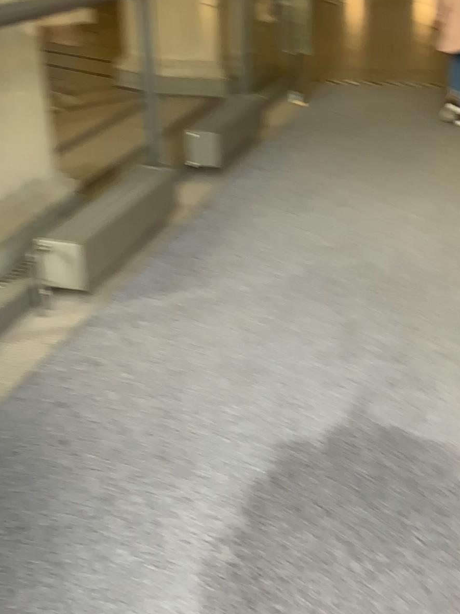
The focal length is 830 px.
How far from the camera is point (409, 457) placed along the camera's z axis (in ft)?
8.18

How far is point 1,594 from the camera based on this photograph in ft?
6.62

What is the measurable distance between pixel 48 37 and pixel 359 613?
3542mm

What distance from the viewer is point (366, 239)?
13.9 feet

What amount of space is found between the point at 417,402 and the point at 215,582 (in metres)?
1.07

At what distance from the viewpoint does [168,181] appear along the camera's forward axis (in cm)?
439

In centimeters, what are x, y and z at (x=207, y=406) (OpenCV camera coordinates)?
(-8, 34, 280)

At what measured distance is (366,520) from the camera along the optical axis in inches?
88.0

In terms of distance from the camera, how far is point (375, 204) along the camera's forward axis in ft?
15.6

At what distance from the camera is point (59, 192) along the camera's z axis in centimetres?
456

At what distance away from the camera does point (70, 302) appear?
3.58 meters

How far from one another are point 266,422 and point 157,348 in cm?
68

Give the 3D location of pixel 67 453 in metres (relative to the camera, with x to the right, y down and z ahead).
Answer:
(-0.51, 0.46, 2.57)

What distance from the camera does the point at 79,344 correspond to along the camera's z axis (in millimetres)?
3247

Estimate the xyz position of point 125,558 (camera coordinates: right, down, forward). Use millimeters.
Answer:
(-272, 655, 2127)

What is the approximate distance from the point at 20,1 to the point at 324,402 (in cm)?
193
